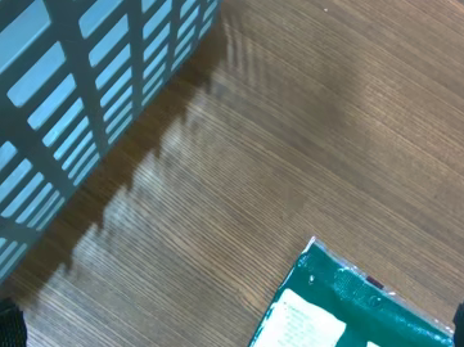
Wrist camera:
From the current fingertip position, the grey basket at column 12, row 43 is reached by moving 7.1cm left, 5.2cm up and 6.1cm forward.
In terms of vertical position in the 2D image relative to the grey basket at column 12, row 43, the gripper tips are further down.
